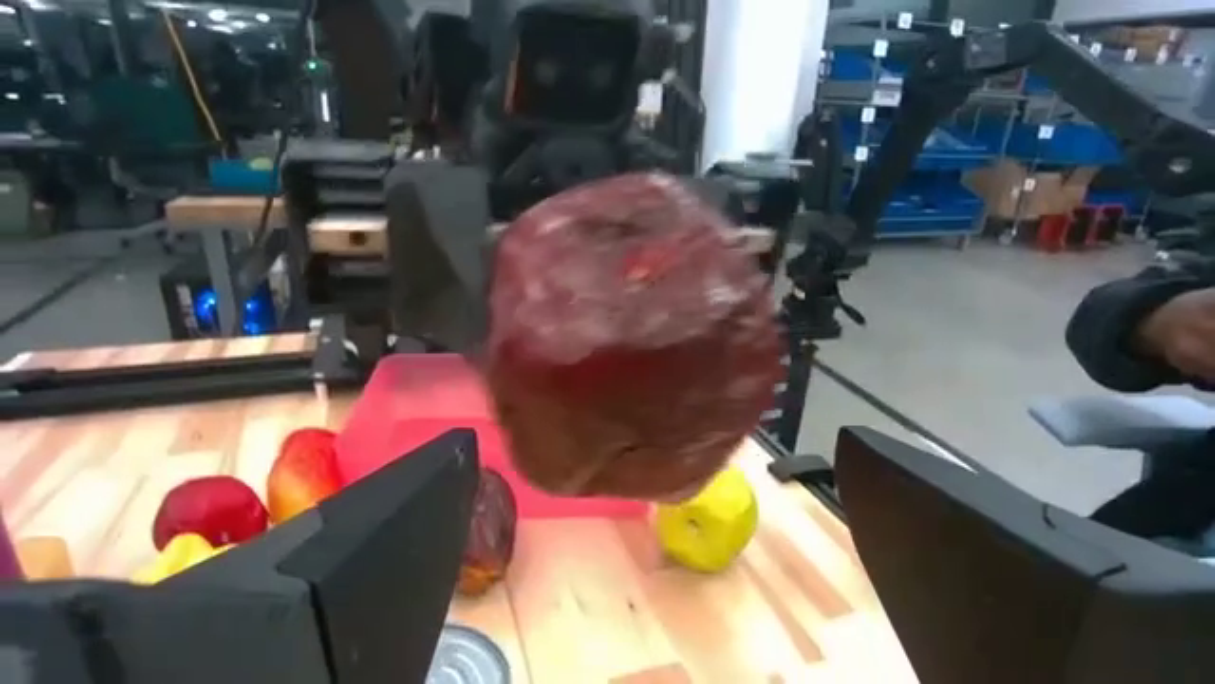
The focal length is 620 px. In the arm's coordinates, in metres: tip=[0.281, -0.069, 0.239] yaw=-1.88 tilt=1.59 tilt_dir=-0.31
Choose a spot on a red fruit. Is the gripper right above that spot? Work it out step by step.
Red fruit: pixel (213, 506)
Going straight down, the gripper lands: below the picture
Error right in the picture ~ -0.270 m
Error up in the picture ~ 0.246 m
Picture right, in the arm's axes = (cos(yaw), sin(yaw)) = (cos(-1.88), sin(-1.88)) = (-0.304, -0.953)
Picture up, in the arm's axes = (-sin(yaw), cos(yaw)) = (0.953, -0.304)
Move = error right * picture right + error up * picture up = -0.270 * (-0.304, -0.953) + 0.246 * (0.953, -0.304) = (0.317, 0.183) m
Goal = tip + move = (0.281, -0.069) + (0.317, 0.183) = (0.598, 0.114) m
Length of the move = sqrt(0.317**2 + 0.183**2) = 0.366 m
Lined up (within 0.02 m)? 0.366 >= 0.02, so no
